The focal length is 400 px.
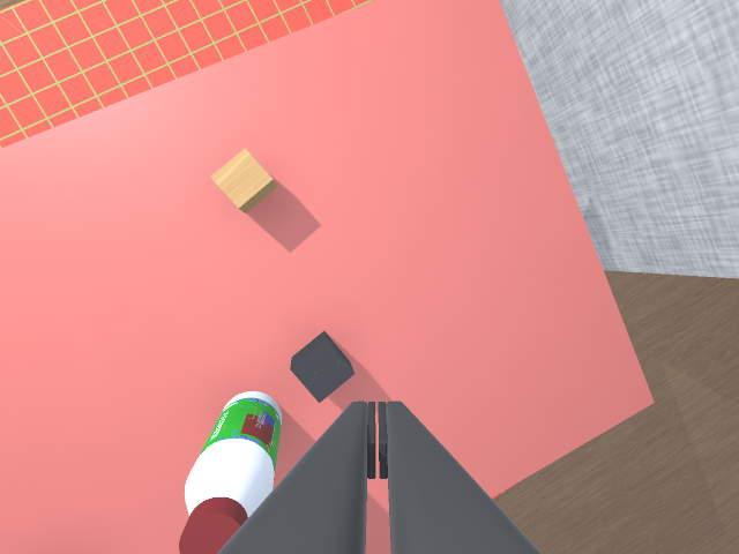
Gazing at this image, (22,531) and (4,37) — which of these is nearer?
(4,37)

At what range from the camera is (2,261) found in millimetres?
291

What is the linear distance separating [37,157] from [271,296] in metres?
0.197

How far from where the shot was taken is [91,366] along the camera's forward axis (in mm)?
305

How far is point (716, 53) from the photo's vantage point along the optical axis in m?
0.418

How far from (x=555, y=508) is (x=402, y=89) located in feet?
4.959

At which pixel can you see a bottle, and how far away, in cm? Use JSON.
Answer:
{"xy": [231, 472], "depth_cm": 21.7}

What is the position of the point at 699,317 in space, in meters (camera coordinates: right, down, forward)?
(1.156, 0.144, 1.387)

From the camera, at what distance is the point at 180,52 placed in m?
0.302

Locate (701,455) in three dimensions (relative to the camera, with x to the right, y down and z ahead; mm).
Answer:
(1197, 643, 1426)

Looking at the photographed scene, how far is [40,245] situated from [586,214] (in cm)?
77.4

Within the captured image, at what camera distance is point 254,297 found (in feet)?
1.055

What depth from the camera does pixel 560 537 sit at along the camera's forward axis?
1354mm

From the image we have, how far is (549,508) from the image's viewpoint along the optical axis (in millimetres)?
1340

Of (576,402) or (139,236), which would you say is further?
(576,402)

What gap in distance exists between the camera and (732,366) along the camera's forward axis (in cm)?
142.3

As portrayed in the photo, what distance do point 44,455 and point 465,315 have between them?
35.4 cm

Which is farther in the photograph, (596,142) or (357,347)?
(596,142)

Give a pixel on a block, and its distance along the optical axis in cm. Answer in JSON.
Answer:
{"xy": [321, 366], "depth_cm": 29.9}
